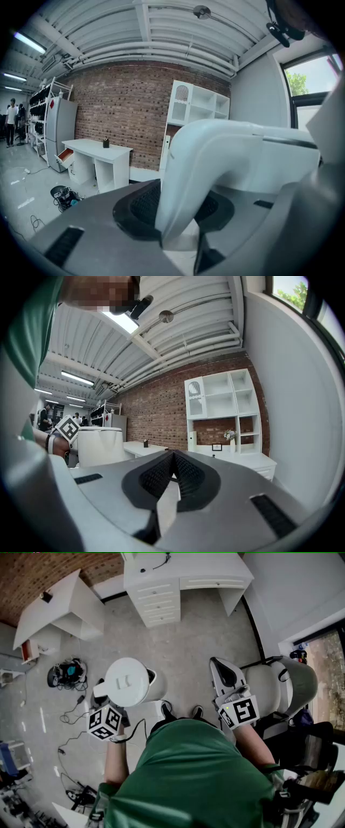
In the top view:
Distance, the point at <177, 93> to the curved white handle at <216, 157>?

approximately 124.7 cm

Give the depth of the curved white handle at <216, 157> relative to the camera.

approximately 5.3 cm

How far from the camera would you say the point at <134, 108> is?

approximately 138.2 cm

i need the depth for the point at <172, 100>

approximately 111.0 cm

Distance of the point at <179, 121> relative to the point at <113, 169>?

approximately 107.0 cm

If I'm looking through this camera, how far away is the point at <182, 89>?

approximately 110.8 cm

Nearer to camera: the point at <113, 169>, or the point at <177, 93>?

the point at <113, 169>

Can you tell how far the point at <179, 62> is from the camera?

approximately 132.7 cm

